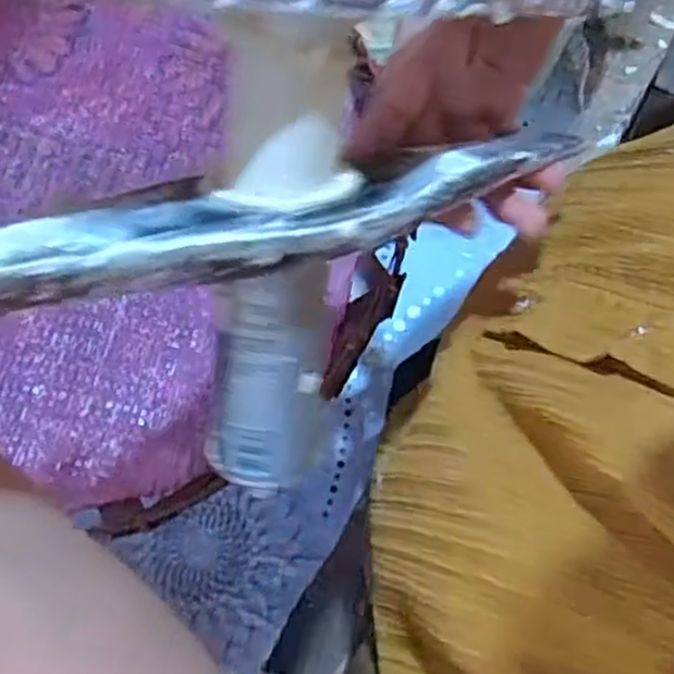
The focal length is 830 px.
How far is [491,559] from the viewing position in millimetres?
274

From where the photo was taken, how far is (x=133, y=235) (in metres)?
0.199

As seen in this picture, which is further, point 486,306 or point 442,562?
point 486,306

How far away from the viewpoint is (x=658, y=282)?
29.2 centimetres

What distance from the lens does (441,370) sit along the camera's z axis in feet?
1.165

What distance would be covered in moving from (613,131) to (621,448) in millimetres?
534

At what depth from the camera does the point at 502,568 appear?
0.879ft

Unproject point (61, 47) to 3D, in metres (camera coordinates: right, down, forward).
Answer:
(-0.066, -0.070, 0.193)

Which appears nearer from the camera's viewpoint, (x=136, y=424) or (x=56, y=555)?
(x=56, y=555)

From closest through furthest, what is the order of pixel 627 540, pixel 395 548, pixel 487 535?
pixel 627 540 < pixel 487 535 < pixel 395 548

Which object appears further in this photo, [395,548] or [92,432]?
[92,432]

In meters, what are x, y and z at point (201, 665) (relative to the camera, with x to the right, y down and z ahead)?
(-0.043, 0.103, 0.290)

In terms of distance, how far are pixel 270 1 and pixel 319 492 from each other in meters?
0.459

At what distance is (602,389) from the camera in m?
0.277

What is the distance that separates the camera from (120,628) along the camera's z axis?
26.9 cm

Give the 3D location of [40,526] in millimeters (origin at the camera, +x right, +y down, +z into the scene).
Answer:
(-85, 53, 255)

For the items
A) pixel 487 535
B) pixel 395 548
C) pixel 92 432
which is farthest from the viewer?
pixel 92 432

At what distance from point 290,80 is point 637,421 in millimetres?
148

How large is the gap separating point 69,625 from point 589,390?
173 millimetres

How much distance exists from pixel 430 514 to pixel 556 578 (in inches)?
2.89

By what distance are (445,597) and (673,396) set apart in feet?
0.334

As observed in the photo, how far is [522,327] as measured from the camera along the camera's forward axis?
0.328m

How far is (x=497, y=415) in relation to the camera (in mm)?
322
